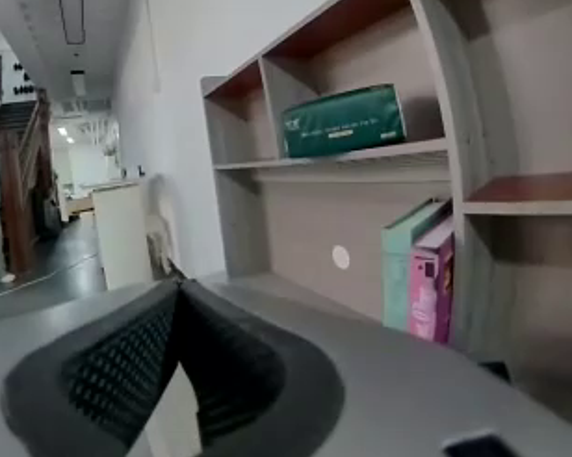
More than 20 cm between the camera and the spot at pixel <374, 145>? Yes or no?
Yes
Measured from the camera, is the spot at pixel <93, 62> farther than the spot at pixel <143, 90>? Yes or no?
Yes
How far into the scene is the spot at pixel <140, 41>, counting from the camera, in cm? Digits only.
168
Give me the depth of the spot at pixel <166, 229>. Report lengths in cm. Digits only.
199
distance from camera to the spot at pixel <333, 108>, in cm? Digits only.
37
